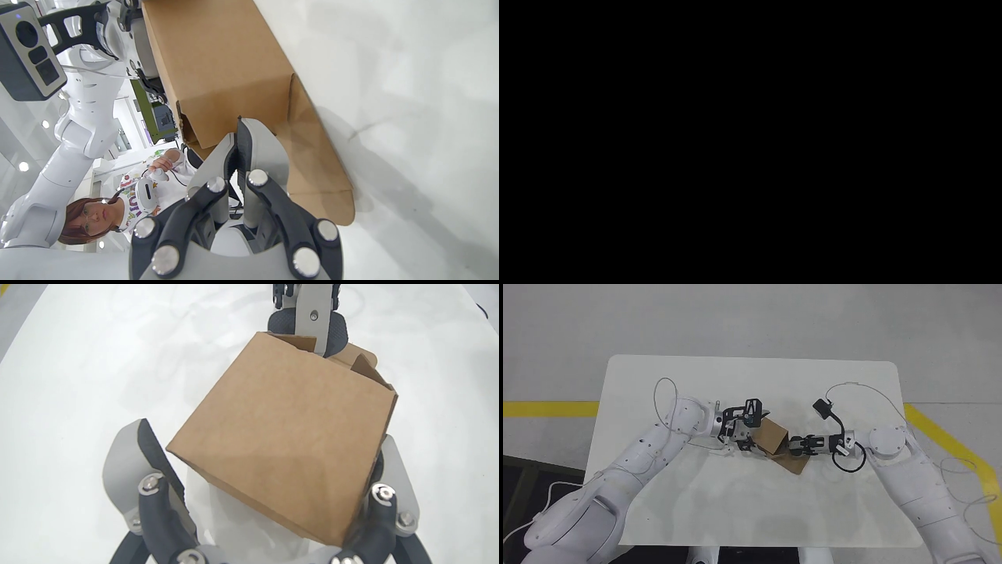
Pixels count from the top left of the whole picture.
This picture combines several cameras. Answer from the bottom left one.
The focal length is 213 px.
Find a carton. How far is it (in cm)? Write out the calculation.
Location: (285, 419)
Edge pixels: (214, 386), (370, 477)
Size in pixels = sqrt((370 - 214)^2 + (477 - 386)^2) = 181 px
Real size: about 8.3 cm
Depth = focal length * real size / size in pixels = 213 * 8.3 / 181 = 9.8 cm
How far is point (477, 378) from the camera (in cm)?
21.8
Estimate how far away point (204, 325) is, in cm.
23.0
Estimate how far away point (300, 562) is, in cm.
6.0
